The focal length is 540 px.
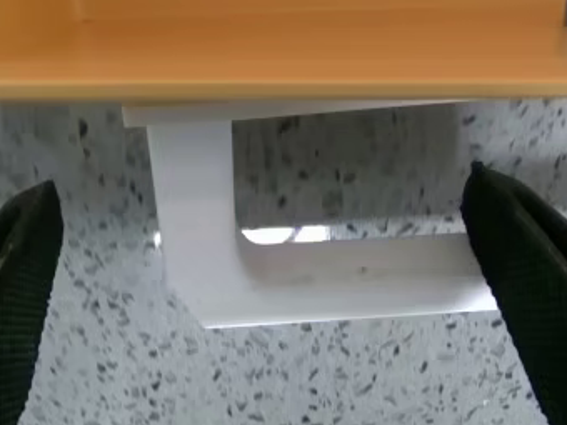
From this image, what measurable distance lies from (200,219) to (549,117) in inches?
3.49

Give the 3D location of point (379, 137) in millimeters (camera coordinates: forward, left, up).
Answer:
(133, -22, 18)

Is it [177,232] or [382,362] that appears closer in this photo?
[177,232]

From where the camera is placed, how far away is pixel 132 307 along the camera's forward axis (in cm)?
14.2

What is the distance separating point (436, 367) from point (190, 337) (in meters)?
0.07

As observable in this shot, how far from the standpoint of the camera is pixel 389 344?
159 millimetres

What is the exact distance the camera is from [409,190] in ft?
0.46

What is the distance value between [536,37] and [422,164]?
44 mm

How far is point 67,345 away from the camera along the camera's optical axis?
143 mm

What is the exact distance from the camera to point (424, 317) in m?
0.16

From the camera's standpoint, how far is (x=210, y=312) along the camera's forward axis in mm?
119

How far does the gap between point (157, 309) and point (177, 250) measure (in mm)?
38

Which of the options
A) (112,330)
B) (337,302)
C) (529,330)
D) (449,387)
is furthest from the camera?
(449,387)

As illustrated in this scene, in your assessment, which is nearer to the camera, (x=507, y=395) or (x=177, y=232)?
(x=177, y=232)

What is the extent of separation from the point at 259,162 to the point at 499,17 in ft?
0.19

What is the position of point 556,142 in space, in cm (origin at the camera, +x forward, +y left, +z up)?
(14.1, -6.6, 1.7)

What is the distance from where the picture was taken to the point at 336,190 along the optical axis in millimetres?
137

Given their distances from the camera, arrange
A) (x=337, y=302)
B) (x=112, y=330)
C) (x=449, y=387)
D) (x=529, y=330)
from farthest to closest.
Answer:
(x=449, y=387) > (x=112, y=330) > (x=337, y=302) > (x=529, y=330)

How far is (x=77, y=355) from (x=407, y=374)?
9.7 centimetres

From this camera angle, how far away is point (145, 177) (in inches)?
5.02

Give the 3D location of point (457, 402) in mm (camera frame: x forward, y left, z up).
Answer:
(173, -53, -59)

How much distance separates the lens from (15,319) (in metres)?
0.09

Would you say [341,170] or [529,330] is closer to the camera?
[529,330]
